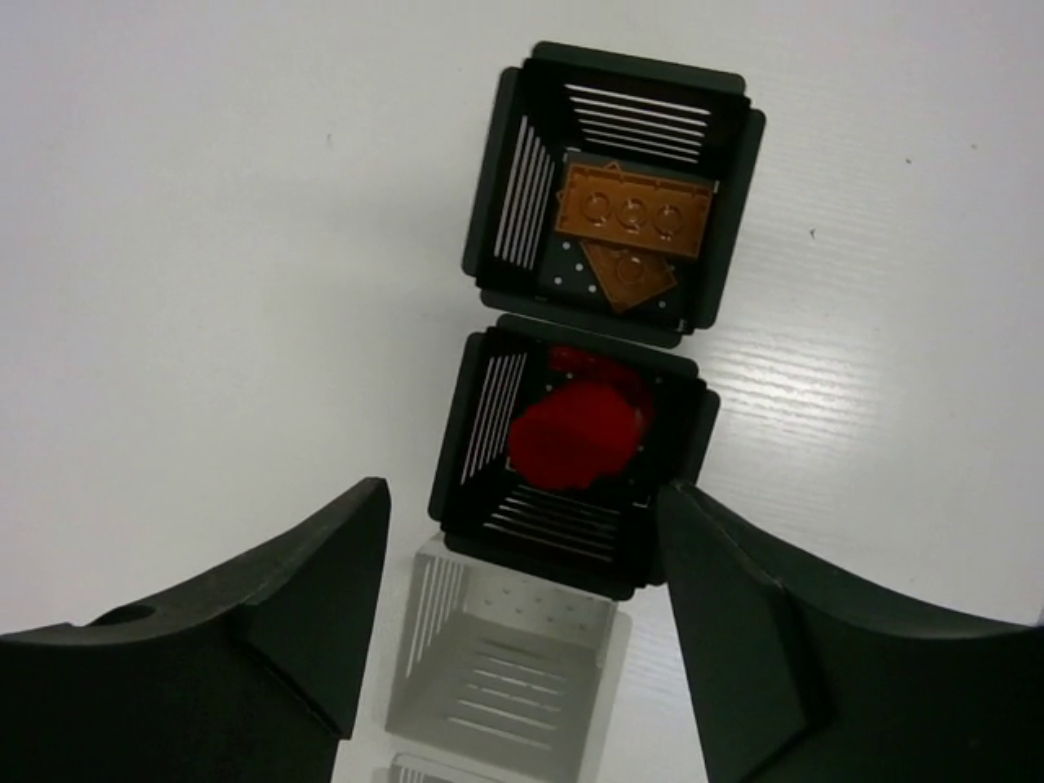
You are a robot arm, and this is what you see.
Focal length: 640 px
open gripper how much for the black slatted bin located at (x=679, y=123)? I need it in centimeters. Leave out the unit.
8.4
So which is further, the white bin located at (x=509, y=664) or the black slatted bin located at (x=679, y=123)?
white bin
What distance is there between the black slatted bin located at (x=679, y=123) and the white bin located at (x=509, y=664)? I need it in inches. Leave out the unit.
9.7
